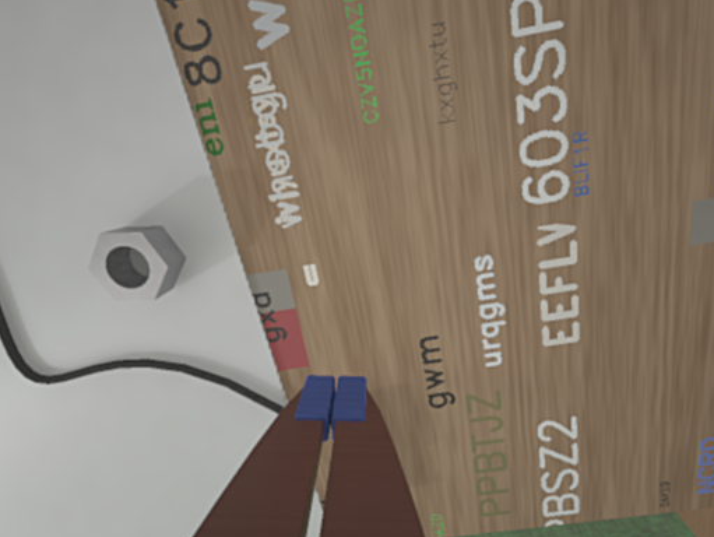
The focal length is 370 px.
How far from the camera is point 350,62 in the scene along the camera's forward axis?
0.618 feet

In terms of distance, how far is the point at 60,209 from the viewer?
21.7 centimetres

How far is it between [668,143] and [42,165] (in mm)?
344

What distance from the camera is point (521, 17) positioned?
0.18 metres

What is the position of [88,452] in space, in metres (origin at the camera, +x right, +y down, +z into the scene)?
(-0.188, 0.129, 0.265)

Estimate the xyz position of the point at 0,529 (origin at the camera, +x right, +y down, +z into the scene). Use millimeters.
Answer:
(-270, 198, 290)

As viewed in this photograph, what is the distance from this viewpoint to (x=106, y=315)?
23.4cm

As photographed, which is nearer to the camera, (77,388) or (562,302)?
(562,302)

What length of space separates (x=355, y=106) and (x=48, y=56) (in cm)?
16.1

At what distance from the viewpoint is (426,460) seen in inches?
10.05

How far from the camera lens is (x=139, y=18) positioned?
0.19m

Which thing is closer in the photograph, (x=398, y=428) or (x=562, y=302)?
(x=562, y=302)

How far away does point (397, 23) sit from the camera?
182 millimetres

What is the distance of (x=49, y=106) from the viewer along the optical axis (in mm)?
201

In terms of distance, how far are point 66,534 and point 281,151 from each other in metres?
0.33

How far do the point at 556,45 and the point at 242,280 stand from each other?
213 millimetres
